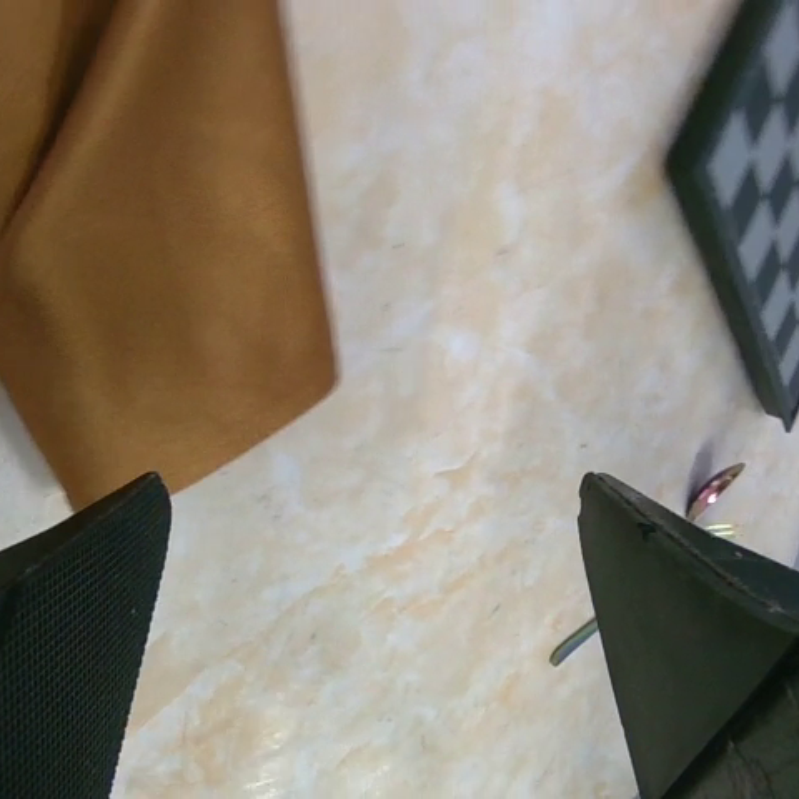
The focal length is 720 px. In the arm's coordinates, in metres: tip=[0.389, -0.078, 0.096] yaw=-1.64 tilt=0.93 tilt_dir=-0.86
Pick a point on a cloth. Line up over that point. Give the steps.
Cloth: at (148, 315)
Spot straight below the gripper: (228, 432)
Gap right in the picture ≈ -0.019 m
Gap up in the picture ≈ 0.033 m
Picture right, in the arm's axes = (cos(yaw), sin(yaw)) = (cos(-1.64), sin(-1.64)) = (-0.069, -0.998)
Picture up, in the arm's axes = (-sin(yaw), cos(yaw)) = (0.998, -0.069)
Move = gap right * picture right + gap up * picture up = -0.019 * (-0.069, -0.998) + 0.033 * (0.998, -0.069) = (0.034, 0.017) m
Target = tip + move = (0.389, -0.078) + (0.034, 0.017) = (0.423, -0.061) m
Length of the move = sqrt(0.034^2 + 0.017^2) = 0.038 m
Already lined up (within 0.02 m)? 0.038 >= 0.02, so no
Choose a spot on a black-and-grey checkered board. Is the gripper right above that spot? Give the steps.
Black-and-grey checkered board: at (791, 148)
Spot straight below the gripper: (228, 432)
Gap right in the picture ≈ 0.378 m
Gap up in the picture ≈ 0.088 m
Picture right, in the arm's axes = (cos(yaw), sin(yaw)) = (cos(-1.64), sin(-1.64)) = (-0.069, -0.998)
Picture up, in the arm's axes = (-sin(yaw), cos(yaw)) = (0.998, -0.069)
Move = gap right * picture right + gap up * picture up = 0.378 * (-0.069, -0.998) + 0.088 * (0.998, -0.069) = (0.062, -0.383) m
Target = tip + move = (0.389, -0.078) + (0.062, -0.383) = (0.451, -0.461) m
Length of the move = sqrt(0.062^2 + (-0.383)^2) = 0.388 m
Lined up (within 0.02 m)? 0.388 >= 0.02, so no
